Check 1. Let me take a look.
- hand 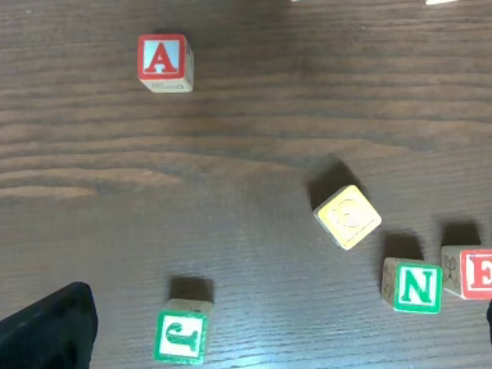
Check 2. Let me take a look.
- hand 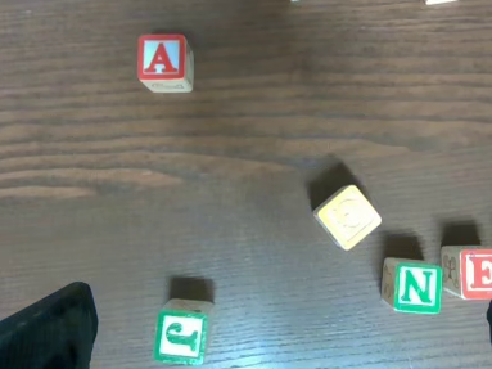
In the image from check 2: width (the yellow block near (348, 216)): 0.033 m.
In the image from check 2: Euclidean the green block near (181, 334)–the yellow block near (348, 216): 0.123 m.
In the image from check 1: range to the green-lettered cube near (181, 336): 0.248 m.
